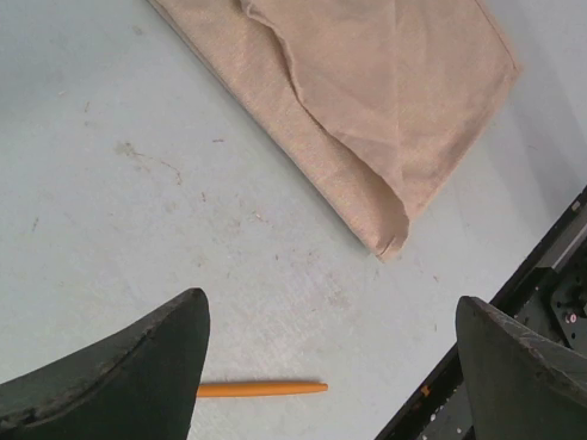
Compute the distance between the fingertips and the cloth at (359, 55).
A) 6.8 cm B) 3.4 cm C) 28.0 cm D) 13.8 cm
Answer: C
